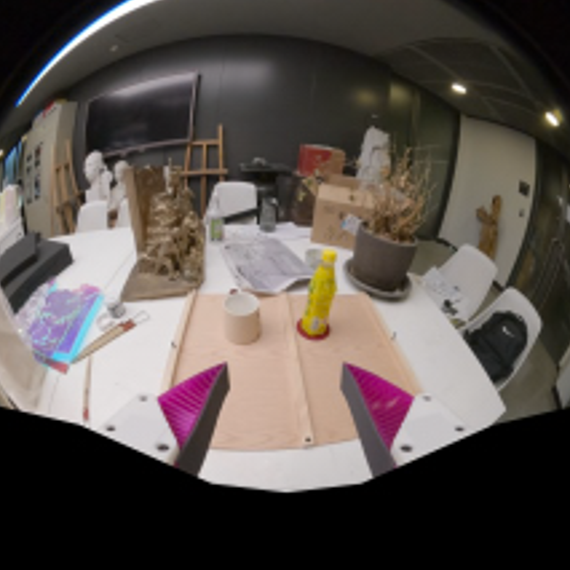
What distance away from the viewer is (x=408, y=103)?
2213 mm

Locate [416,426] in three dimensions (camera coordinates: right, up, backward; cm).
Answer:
(5.6, -6.1, -7.4)

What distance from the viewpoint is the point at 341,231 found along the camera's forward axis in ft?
3.384

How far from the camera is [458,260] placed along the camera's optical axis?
4.297ft

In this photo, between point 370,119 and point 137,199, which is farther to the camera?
point 370,119

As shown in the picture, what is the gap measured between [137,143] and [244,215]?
1.583 meters

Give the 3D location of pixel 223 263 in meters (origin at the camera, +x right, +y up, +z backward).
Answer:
(-0.234, 0.081, -0.868)

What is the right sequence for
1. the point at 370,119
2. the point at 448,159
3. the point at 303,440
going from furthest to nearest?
the point at 448,159, the point at 370,119, the point at 303,440

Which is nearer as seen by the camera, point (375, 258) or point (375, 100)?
point (375, 258)

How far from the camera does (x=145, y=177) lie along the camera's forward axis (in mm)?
653

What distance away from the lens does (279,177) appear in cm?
217.0

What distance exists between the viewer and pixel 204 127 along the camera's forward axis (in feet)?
6.511

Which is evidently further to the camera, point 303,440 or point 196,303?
point 196,303

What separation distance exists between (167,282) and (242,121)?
7.295 feet

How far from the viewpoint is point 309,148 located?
6.330 feet

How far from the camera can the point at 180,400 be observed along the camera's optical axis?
10.5cm

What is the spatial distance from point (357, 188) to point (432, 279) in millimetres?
892

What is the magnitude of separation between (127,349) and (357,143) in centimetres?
297.5

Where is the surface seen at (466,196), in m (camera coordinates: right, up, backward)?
(3.128, 1.498, -2.859)

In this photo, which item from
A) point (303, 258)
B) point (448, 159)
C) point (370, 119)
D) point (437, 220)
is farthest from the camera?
point (437, 220)

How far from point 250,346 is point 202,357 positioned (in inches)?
4.69

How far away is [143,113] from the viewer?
1607 mm

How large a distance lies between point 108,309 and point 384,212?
0.903m
